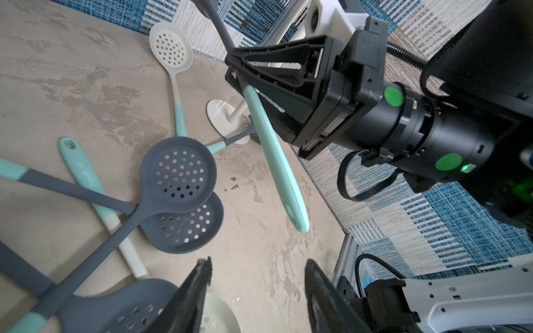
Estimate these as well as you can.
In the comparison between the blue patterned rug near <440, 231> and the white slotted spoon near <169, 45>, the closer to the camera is the white slotted spoon.
